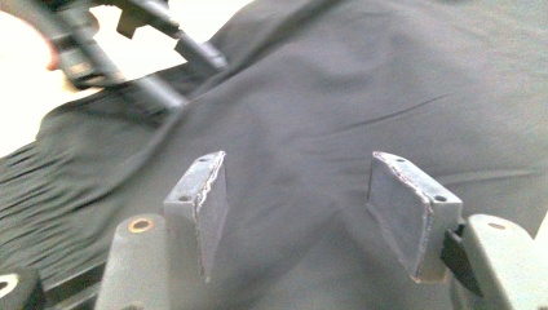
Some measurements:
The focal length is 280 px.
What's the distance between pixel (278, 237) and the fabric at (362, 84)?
The distance is about 12.8 cm.

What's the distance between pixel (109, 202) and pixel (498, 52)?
The distance is about 30.0 cm.

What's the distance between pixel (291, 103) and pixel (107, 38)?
The distance is about 21.7 cm.

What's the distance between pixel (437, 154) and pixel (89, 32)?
The distance is about 21.7 cm.

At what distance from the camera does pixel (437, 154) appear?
Depth: 17.2 cm.

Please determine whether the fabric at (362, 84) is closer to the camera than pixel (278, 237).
Nope

